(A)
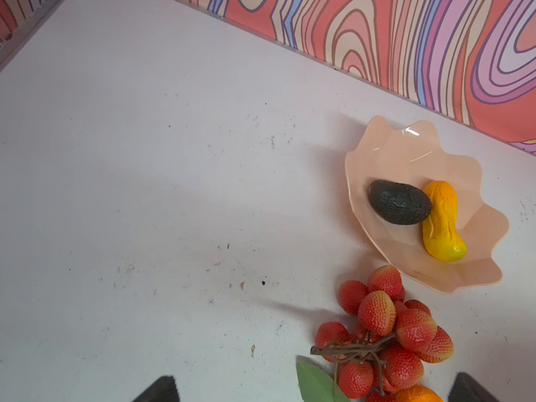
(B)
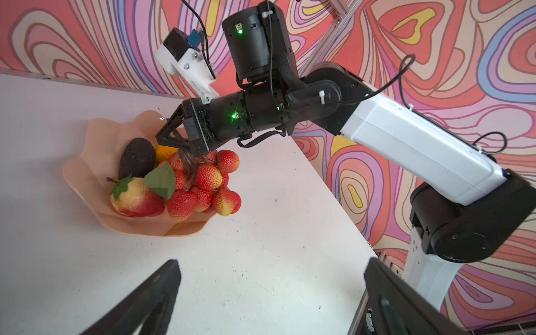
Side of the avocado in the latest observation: left.
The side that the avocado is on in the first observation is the right.
